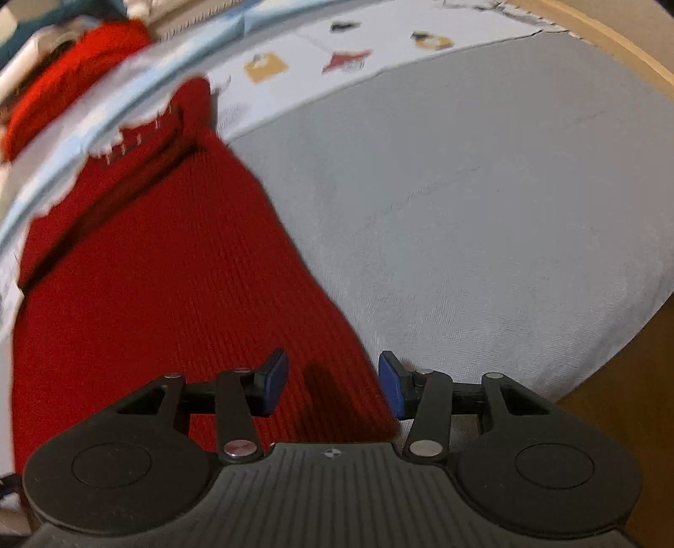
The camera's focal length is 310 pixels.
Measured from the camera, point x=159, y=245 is 27 cm away.
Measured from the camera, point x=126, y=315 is 24 cm away.
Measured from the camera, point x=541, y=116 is 24 cm away.
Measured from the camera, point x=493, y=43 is 32 cm away.
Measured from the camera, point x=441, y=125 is 26 cm away.
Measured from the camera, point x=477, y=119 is 26 cm away.
